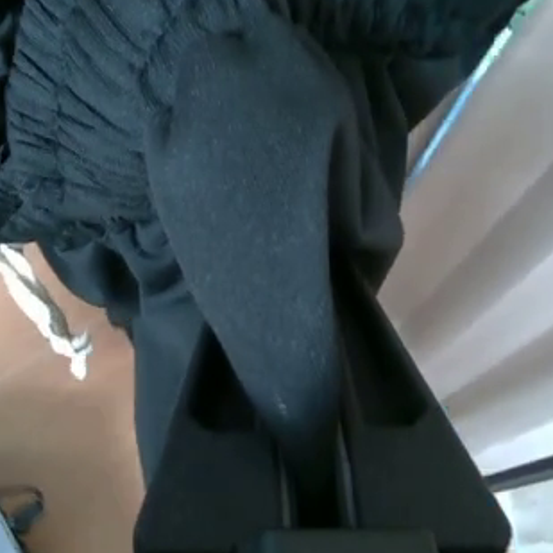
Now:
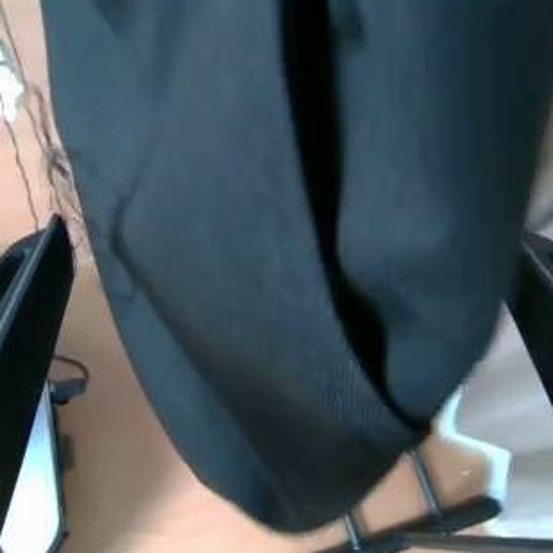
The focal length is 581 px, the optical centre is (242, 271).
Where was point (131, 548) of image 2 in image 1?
out of view
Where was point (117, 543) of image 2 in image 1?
out of view
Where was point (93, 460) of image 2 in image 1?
out of view
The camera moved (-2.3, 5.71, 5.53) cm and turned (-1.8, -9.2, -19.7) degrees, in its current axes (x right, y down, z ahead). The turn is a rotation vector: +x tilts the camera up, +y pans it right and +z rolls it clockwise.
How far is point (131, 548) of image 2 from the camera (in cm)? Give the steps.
Same point in image 1: out of view, so can't triangulate
Depth ≈ 98.8 cm
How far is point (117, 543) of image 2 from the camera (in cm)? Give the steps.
Same point in image 1: out of view, so can't triangulate
Depth ≈ 98.7 cm
